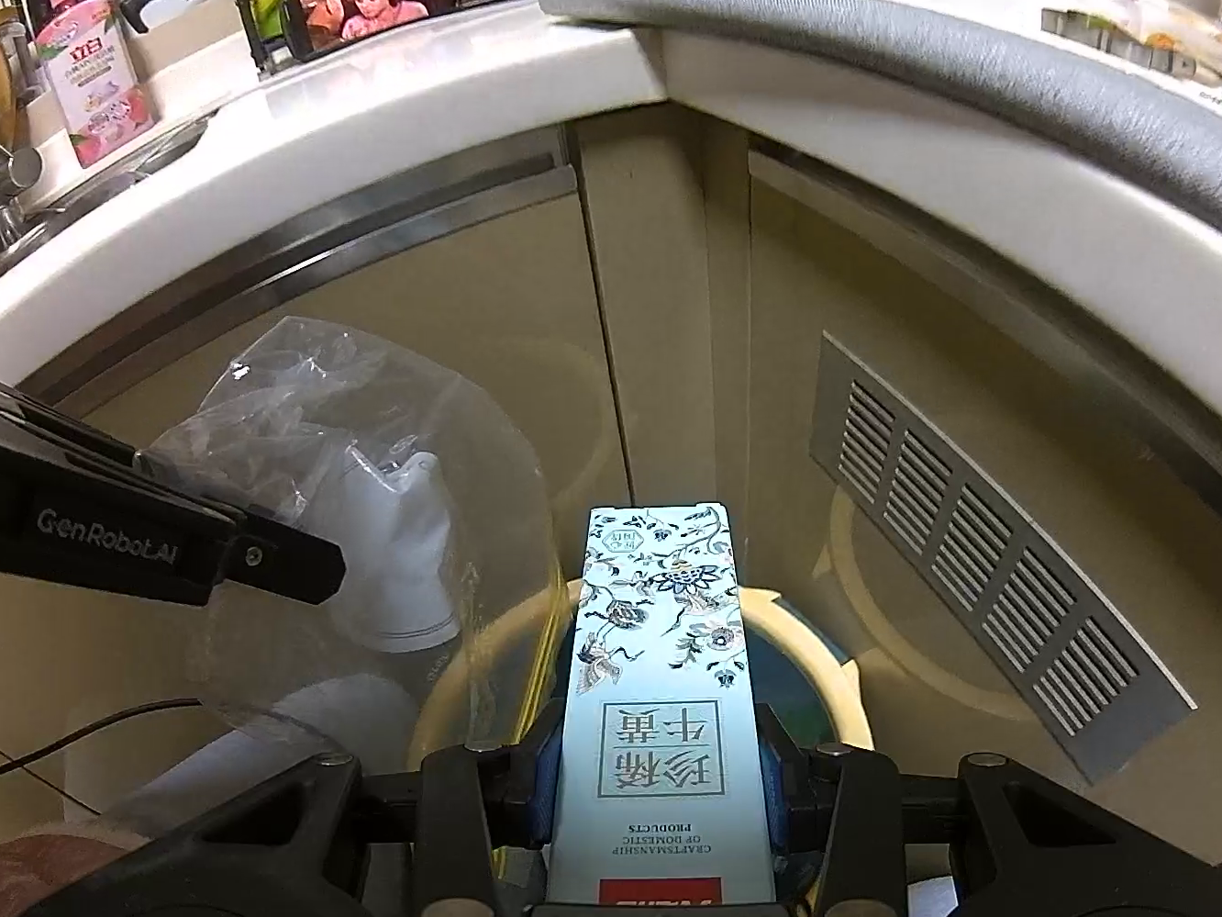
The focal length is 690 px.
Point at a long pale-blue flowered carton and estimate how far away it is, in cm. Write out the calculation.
Position in the image: (657, 660)
Edges: (566, 705), (753, 703)
Span in the image = sqrt((753 - 566)^2 + (705 - 703)^2) = 187 px
True span ≈ 3.6 cm
Distance from the camera = focal length * true span / span in the image = 690 * 3.6 / 187 = 13.3 cm
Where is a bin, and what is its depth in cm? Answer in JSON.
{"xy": [813, 650], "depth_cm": 42.6}
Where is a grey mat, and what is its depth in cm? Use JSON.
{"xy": [1034, 98], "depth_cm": 12.6}
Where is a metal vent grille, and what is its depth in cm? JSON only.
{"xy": [987, 586], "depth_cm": 27.4}
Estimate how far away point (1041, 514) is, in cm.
22.9
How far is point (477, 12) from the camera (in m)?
0.439
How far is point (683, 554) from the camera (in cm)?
16.7
